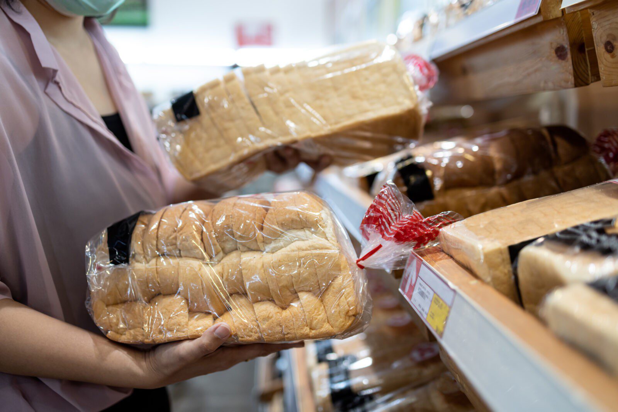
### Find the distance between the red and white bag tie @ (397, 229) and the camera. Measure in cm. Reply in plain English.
The z-distance from the camera to the red and white bag tie @ (397, 229) is 40.9 centimeters.

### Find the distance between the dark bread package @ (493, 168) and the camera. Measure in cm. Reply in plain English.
The z-distance from the camera to the dark bread package @ (493, 168) is 57.1 centimeters.

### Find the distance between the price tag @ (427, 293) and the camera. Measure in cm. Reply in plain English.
The z-distance from the camera to the price tag @ (427, 293) is 37.1 centimeters.

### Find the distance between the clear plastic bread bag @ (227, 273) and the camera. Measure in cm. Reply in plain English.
The z-distance from the camera to the clear plastic bread bag @ (227, 273) is 45.0 centimeters.

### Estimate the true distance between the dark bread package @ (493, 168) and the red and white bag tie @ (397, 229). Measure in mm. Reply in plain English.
Measured in 3D, the distance from the dark bread package @ (493, 168) to the red and white bag tie @ (397, 229) is 229 millimeters.

